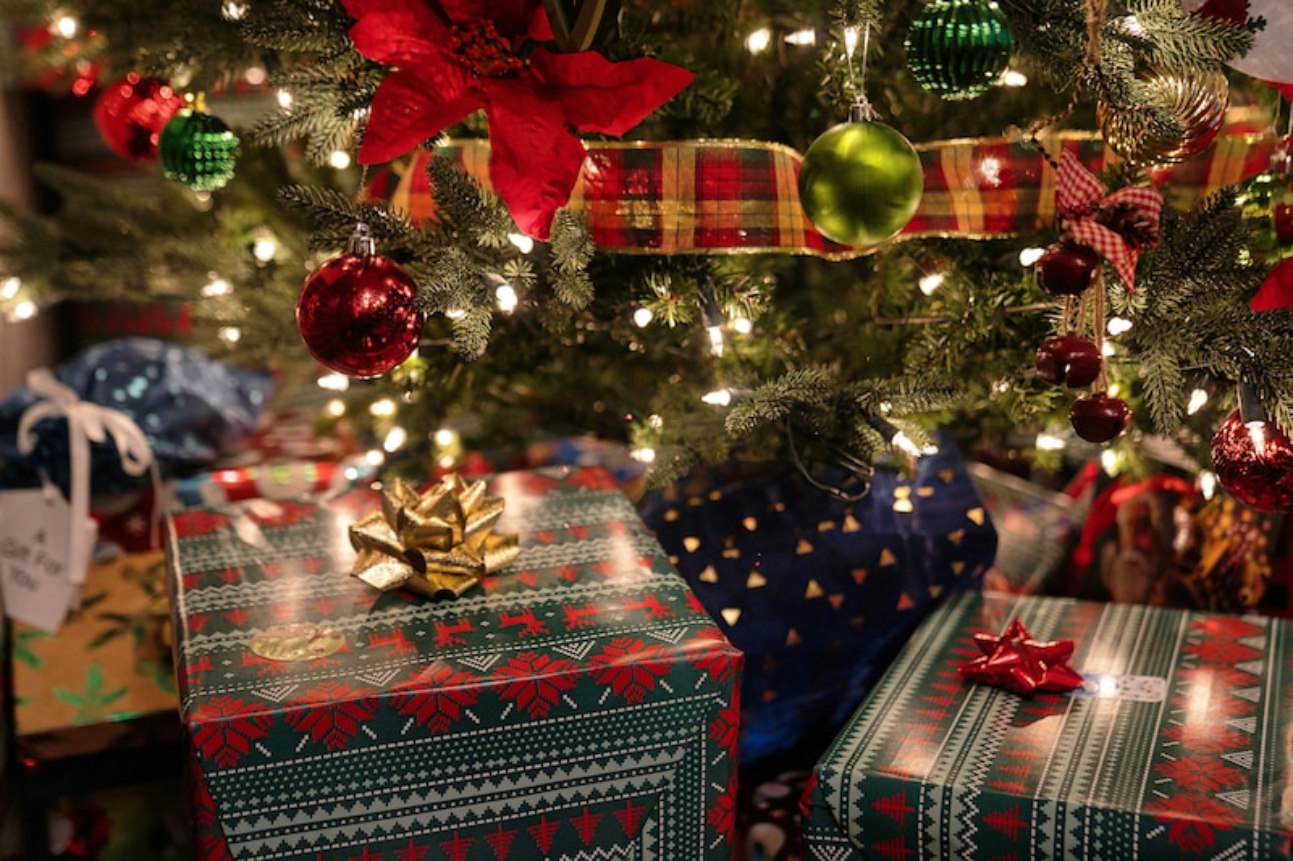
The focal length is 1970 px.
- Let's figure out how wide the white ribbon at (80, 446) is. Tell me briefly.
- Around 82 mm, I'd say.
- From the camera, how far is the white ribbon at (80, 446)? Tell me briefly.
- 1383 mm.
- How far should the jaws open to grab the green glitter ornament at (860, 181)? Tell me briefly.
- Roughly 66 mm.
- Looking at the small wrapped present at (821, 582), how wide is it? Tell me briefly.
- I'd put it at 181 mm.
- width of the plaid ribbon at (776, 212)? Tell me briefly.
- Probably around 58 mm.
